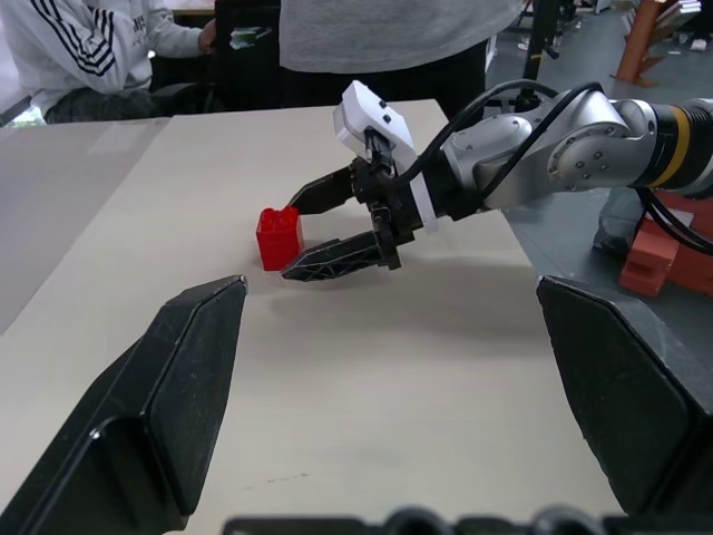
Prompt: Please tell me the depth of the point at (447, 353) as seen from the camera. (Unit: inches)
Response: 10.8 in

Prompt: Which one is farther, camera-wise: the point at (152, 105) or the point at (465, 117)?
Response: The point at (152, 105)

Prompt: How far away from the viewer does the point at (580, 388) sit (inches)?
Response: 3.3 in

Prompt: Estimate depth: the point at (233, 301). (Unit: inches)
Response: 3.7 in

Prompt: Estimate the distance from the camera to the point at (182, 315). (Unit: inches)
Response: 2.9 in

